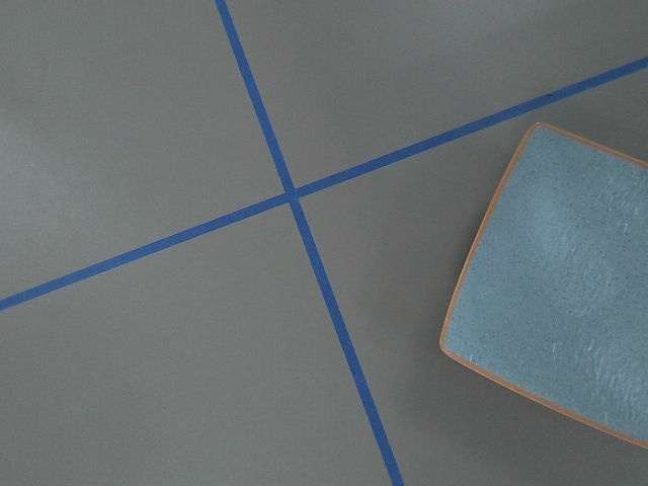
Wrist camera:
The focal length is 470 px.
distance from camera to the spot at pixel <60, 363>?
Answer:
Roughly 45.1 cm.
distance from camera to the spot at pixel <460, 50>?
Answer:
Roughly 46.6 cm.
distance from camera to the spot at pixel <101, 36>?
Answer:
Roughly 49.0 cm.
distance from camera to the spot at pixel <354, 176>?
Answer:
Roughly 45.7 cm.
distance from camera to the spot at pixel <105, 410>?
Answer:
Roughly 44.3 cm.
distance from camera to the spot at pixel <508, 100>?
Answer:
Roughly 45.7 cm.
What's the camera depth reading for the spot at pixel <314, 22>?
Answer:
Roughly 47.8 cm.
